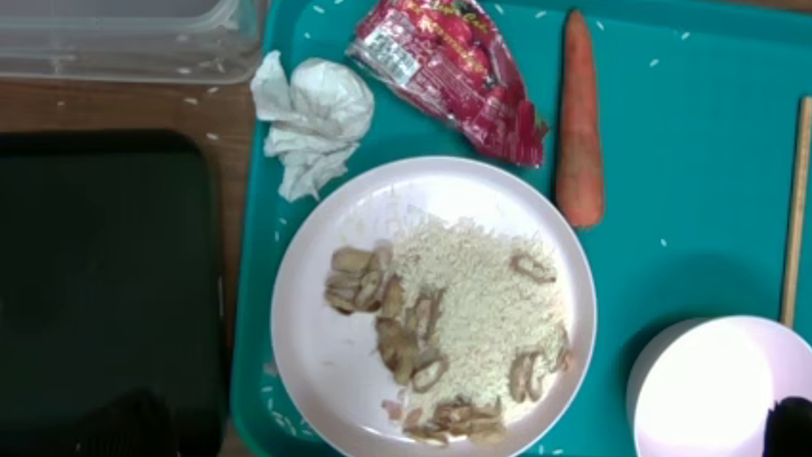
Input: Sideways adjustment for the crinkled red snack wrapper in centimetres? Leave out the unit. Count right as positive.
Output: -2.4
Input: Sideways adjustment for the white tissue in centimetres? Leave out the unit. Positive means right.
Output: -8.1
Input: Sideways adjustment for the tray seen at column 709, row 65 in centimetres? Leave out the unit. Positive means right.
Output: 15.0
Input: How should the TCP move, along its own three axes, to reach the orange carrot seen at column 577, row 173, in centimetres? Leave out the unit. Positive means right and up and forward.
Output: [6.1, -6.9, 25.7]
